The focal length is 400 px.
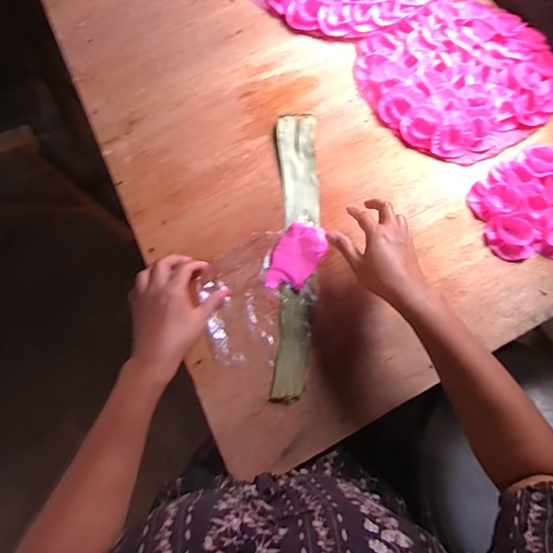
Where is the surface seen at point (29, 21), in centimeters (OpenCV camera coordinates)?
(-59.6, -62.1, 96.6)

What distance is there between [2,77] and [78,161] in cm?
33.8

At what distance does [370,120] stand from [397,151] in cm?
6.8

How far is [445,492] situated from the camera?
630 mm

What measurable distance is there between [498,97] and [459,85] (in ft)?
0.203

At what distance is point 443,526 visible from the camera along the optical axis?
0.622 m

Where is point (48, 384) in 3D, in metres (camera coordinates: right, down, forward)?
(-0.773, 0.359, 1.489)

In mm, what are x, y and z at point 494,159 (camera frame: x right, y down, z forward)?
(341, -183, 590)

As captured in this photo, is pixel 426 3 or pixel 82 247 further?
pixel 82 247

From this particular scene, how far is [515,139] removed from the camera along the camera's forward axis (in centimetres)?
59.4

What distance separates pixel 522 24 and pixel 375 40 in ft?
0.851

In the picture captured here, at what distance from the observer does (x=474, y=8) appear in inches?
25.46

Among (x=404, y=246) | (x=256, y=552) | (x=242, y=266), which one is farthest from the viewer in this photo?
(x=242, y=266)

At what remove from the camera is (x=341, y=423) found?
503mm

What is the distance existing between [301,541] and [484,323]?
35.4 centimetres

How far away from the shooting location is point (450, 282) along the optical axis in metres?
0.544

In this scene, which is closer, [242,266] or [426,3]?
[242,266]

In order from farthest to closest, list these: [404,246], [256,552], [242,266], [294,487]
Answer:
[242,266], [404,246], [294,487], [256,552]

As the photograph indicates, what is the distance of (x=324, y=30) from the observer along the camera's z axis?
65.0 cm

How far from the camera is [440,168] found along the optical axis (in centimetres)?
59.5

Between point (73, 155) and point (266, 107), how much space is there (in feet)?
3.030

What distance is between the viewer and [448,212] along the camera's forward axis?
1.888 feet

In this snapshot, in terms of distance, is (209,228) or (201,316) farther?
(209,228)
